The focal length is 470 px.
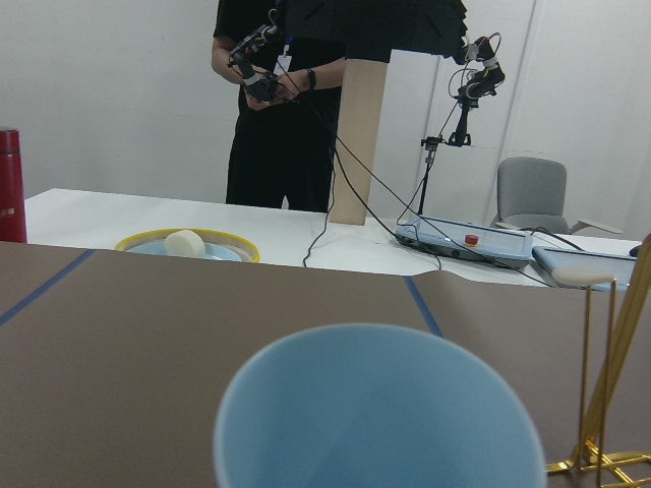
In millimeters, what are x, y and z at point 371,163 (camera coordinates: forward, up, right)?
(1168, 205, 114)

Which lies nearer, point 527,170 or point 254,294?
point 254,294

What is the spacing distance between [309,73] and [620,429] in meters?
1.244

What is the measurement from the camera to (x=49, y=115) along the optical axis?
230.1 centimetres

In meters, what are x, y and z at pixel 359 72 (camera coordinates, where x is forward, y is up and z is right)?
(1.108, 0.407, 0.080)

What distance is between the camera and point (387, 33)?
3.513ft

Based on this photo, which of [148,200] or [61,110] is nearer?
[148,200]

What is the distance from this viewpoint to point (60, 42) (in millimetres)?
2194

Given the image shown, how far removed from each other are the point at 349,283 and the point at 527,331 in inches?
8.14

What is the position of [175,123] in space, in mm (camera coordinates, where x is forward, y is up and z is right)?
(2358, 612, -749)

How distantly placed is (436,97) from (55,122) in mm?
1911

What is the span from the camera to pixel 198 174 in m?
2.458

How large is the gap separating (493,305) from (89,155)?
235.2 centimetres

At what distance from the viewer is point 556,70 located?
241.5cm

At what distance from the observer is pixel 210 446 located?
30.3 centimetres

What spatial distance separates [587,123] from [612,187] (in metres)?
0.416

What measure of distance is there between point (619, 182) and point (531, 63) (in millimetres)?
875

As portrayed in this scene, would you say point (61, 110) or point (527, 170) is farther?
point (61, 110)

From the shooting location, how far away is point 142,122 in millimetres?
2345

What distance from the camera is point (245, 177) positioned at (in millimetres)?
1578

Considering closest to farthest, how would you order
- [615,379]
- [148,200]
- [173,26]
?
[615,379] < [148,200] < [173,26]

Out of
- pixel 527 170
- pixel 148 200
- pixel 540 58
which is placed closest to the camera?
pixel 148 200

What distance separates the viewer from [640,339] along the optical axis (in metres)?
0.513
